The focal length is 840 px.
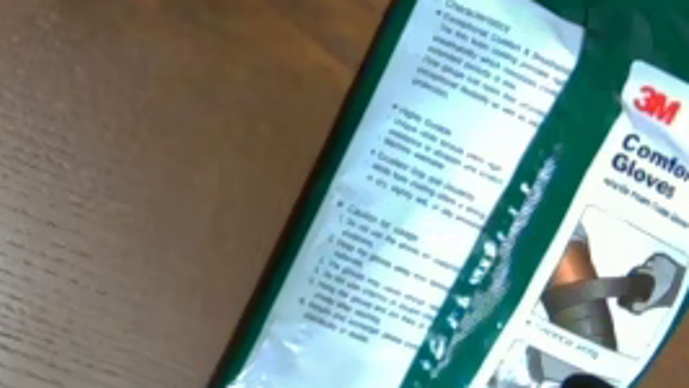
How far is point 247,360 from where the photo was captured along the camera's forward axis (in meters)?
0.262

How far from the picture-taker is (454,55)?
10.27 inches

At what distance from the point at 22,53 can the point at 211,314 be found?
0.327 ft

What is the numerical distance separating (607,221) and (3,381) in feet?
0.631

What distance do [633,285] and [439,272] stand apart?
63 millimetres

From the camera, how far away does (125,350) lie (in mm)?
259

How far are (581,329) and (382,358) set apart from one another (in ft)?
0.207

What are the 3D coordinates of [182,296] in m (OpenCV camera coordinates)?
(-0.051, 0.032, 0.261)

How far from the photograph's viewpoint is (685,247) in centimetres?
29.8

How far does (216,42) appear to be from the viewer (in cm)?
24.7

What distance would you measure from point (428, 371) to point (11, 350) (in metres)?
0.129

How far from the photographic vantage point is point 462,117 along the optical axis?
0.868ft

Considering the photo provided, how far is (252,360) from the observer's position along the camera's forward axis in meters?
0.262

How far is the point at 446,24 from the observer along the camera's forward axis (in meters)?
0.259

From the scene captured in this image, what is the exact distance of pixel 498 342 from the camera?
28.1 centimetres

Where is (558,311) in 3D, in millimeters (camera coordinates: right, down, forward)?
(63, 36, 284)

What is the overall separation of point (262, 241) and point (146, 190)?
0.040m

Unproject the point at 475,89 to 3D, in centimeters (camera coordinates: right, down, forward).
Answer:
(3.7, -3.2, 26.4)
